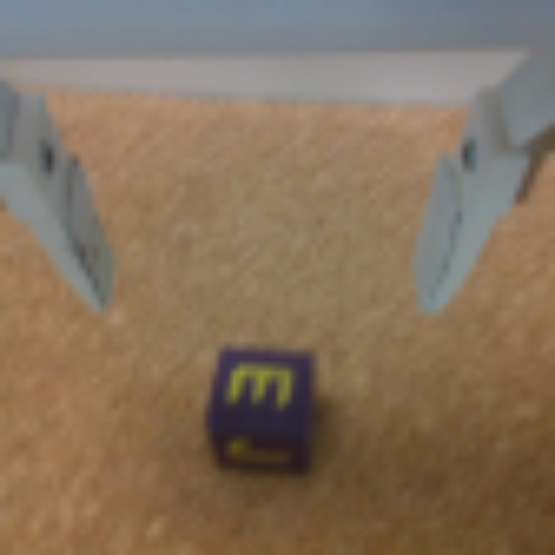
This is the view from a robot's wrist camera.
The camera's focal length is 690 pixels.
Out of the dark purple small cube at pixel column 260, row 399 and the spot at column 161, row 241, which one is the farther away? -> spot at column 161, row 241
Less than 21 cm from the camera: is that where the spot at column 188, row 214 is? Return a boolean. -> false
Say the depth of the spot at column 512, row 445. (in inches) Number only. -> 10.8
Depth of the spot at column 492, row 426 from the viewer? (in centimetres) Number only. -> 27.9
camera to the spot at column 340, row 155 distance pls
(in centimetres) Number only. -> 38.2
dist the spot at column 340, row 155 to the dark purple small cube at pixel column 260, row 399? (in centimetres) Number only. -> 17.6
